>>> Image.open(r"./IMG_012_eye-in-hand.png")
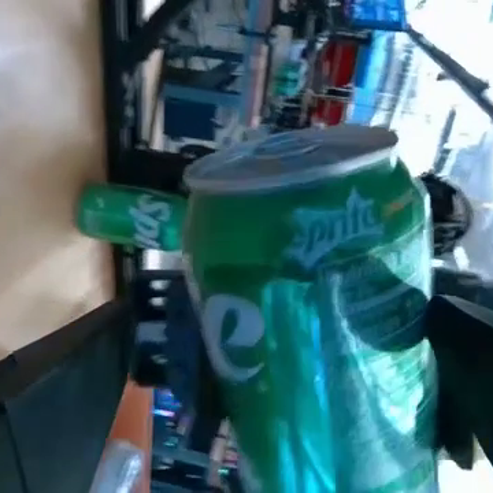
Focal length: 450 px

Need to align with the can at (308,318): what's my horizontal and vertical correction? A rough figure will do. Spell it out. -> right: zero centimetres, then up: one centimetre
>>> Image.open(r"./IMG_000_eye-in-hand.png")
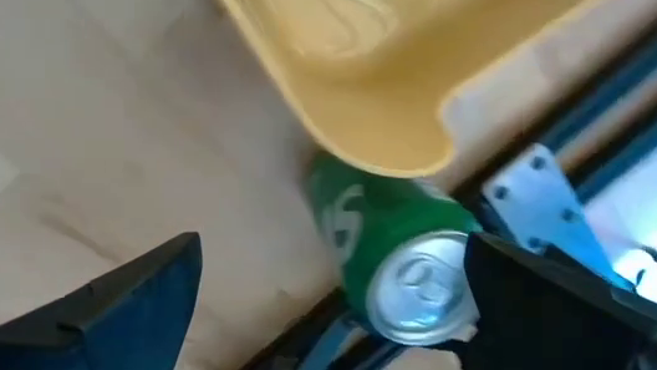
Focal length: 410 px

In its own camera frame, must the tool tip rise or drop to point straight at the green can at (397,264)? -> down
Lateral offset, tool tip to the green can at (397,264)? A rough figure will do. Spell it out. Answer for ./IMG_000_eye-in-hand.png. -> right: three centimetres
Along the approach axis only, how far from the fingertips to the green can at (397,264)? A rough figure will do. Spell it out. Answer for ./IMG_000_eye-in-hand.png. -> five centimetres
